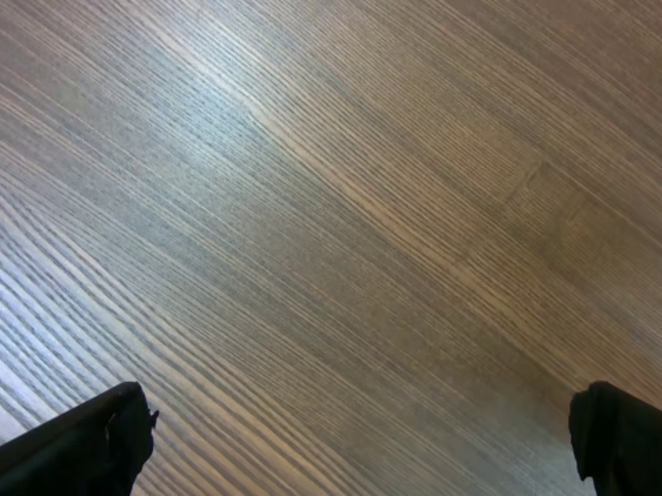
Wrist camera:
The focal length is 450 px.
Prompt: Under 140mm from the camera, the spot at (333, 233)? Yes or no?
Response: No.

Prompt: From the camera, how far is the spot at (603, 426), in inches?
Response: 3.3in.

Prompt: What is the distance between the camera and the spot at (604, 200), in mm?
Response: 272mm.

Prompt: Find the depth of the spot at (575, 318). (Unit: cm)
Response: 27.0cm.

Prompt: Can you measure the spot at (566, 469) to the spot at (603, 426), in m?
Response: 0.230m.

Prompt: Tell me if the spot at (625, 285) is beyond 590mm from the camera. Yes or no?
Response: No.

